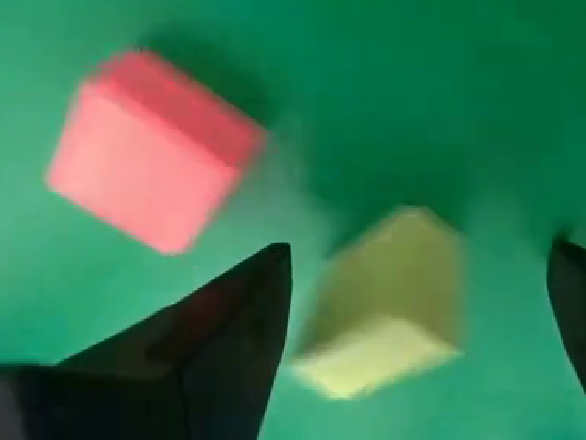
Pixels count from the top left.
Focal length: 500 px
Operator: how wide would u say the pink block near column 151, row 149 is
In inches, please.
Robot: around 1.3 inches
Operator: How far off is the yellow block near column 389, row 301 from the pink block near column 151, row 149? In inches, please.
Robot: around 2.1 inches
